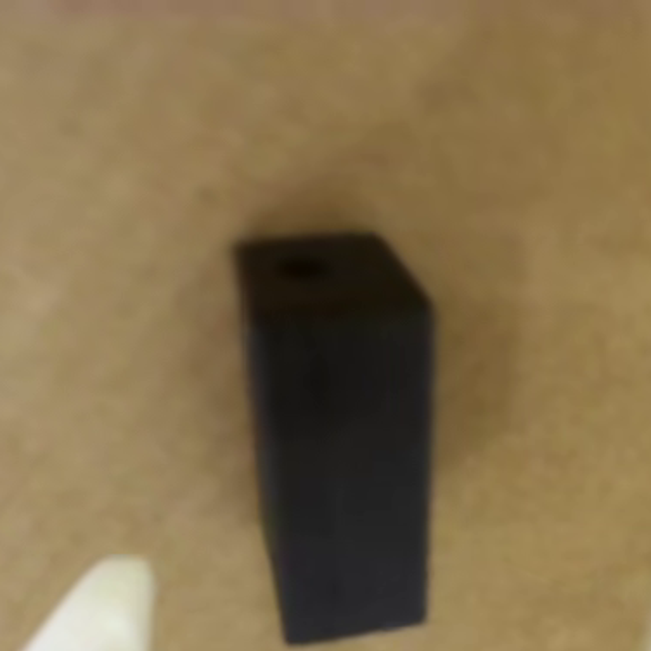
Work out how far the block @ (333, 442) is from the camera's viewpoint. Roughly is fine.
~0.14 m
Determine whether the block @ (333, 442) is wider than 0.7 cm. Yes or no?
Yes
